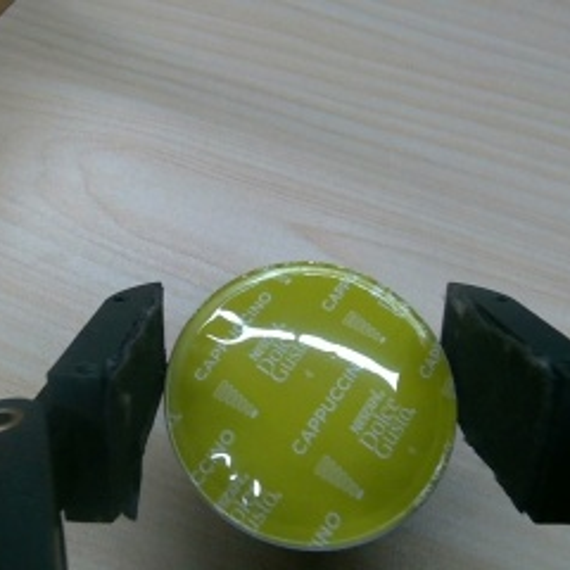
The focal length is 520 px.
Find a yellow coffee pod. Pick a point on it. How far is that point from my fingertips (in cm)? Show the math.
Where the fingertips would meet: at (298, 314), depth ≈ 11.2 cm
Yellow coffee pod: at (309, 397), depth ≈ 7.8 cm
Ahead = object depth - fingertip depth = 7.8 - 11.2 = -3.4 cm
Right of the fingertips ≈ -0.1 cm
Down from the fingertips ≈ 1.1 cm
Distance = √(ahead² + right² + down²) = √((-3.4)² + (-0.1)² + 1.1²) = 3.6 cm
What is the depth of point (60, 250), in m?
0.145
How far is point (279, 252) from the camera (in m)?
0.150
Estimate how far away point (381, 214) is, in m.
0.158
